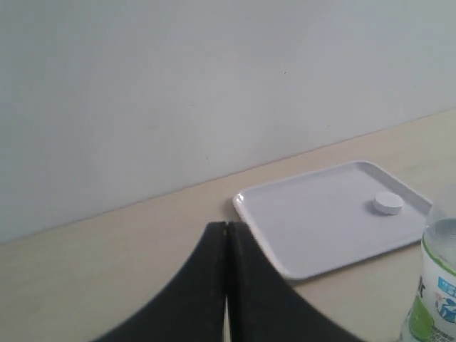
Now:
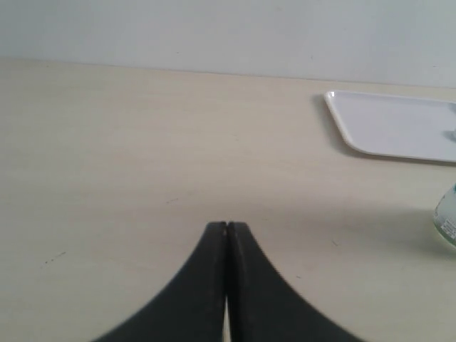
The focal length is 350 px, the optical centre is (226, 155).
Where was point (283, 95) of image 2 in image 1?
[190, 216]
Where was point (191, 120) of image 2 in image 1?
[83, 310]
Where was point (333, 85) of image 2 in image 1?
[240, 180]
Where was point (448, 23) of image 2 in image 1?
[324, 86]
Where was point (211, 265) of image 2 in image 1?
on the gripper
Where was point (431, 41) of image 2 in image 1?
[315, 107]
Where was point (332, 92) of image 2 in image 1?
[240, 194]
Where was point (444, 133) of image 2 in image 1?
[365, 206]
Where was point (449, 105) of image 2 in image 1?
[356, 164]
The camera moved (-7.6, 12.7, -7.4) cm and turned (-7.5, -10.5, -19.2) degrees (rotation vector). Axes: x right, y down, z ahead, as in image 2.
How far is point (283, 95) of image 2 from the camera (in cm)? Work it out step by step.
Match in image 1: (190, 216)
Lens distortion: small
Without the rotation = (190, 216) rotated by (7.5, 10.5, 19.2) degrees = (243, 166)
Parallax in y = 166 - 95 = 71 px
Pixels from centre = 166 - 155 = 11 px
Depth = (focal length * move down - pixels from centre * move ahead) / parallax = (350 * 12.7 - 11 * (-7.4)) / 71 = (4445 - (-81.4)) / 71 = 4526.4 / 71 = 63.8 cm
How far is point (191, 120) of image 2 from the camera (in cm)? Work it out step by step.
Match in image 1: (83, 310)
Lens distortion: small
Without the rotation = (83, 310) rotated by (7.5, 10.5, 19.2) degrees = (126, 212)
Parallax in y = 212 - 120 = 92 px
Pixels from centre = 212 - 155 = 57 px
Depth = (focal length * move down - pixels from centre * move ahead) / parallax = (350 * 12.7 - 57 * (-7.4)) / 92 = (4445 - (-421.8)) / 92 = 4866.8 / 92 = 52.9 cm
